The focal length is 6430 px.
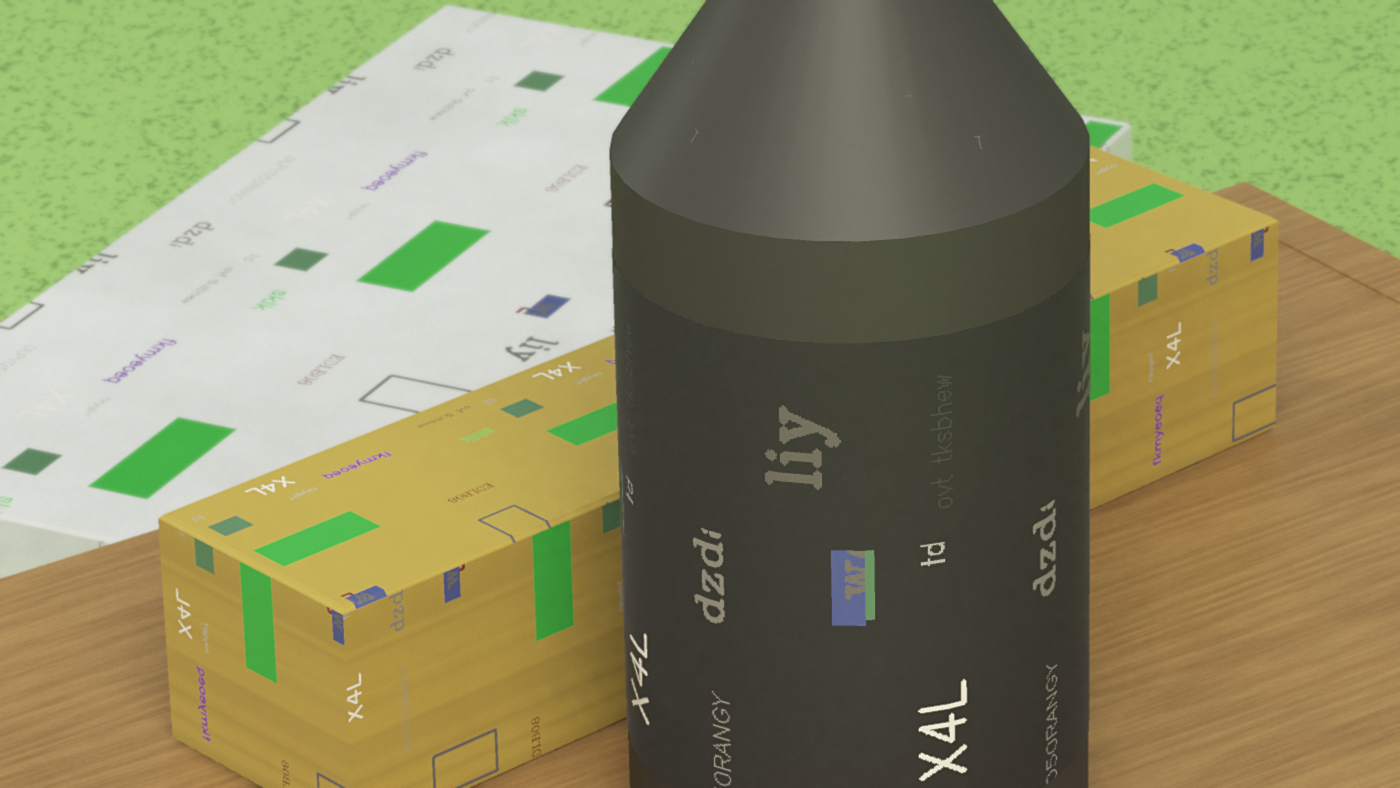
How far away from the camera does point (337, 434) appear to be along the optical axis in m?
1.38

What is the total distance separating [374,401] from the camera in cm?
138.9

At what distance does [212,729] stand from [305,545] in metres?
0.04

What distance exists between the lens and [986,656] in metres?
0.89

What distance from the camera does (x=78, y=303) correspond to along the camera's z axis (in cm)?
143.9

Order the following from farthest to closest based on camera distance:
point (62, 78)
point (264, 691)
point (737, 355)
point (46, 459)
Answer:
point (62, 78) → point (46, 459) → point (264, 691) → point (737, 355)

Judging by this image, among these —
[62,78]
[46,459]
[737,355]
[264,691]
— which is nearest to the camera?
[737,355]

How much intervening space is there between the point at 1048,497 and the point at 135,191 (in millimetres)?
770

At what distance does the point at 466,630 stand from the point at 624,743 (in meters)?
0.04

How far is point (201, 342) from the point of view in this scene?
141.9 centimetres

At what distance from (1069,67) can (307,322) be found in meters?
0.33

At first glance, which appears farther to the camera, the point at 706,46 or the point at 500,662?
the point at 500,662

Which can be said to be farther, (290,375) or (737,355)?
(290,375)

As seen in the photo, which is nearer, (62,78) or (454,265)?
(454,265)

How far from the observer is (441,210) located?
4.856ft

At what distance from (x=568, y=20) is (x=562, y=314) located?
0.31m

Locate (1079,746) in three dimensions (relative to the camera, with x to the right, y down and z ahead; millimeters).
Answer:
(54, 50, 914)

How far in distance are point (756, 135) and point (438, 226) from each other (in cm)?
61.5

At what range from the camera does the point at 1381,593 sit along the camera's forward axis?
3.243ft

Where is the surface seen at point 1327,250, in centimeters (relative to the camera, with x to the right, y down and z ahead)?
(10.8, -2.5, 110.2)

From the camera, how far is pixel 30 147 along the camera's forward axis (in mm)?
1657

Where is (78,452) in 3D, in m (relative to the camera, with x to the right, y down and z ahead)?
(-0.132, 0.012, 1.370)

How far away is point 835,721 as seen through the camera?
0.89 meters
